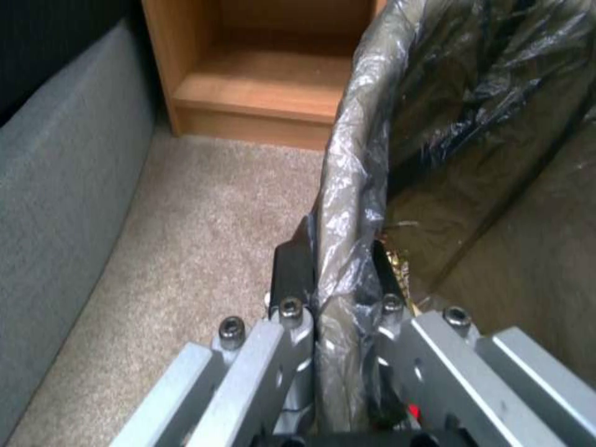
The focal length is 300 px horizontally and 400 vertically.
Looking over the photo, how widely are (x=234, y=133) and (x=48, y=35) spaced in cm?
31.6

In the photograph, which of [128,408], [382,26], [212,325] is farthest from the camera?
[212,325]

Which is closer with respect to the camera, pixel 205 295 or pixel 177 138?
pixel 205 295

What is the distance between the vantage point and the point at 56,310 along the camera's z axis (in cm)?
37.9

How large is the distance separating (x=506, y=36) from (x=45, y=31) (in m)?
0.459

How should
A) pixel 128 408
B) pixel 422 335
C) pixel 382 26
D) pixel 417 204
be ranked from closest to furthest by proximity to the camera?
pixel 422 335 < pixel 382 26 < pixel 417 204 < pixel 128 408

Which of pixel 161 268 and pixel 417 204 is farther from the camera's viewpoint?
pixel 161 268

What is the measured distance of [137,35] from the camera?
535mm

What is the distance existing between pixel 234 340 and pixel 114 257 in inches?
18.24

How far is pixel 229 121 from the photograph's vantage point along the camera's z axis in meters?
0.613

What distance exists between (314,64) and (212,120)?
0.779ft

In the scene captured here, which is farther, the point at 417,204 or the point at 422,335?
the point at 417,204

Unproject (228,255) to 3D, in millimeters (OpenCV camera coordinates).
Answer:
(-108, 36, 481)

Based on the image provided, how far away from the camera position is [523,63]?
167 mm

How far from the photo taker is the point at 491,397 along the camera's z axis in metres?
0.066

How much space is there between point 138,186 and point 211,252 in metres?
0.187

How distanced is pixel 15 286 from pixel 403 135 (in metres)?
0.401

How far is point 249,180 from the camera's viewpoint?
571 millimetres

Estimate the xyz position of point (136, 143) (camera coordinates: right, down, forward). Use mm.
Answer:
(-281, -108, 532)

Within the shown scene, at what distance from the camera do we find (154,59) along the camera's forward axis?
24.31 inches

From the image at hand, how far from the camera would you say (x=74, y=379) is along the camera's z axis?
37.6 centimetres

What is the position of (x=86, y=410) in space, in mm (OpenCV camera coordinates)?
(-249, 165, 357)

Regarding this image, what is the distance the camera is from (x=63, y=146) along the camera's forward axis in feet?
1.210
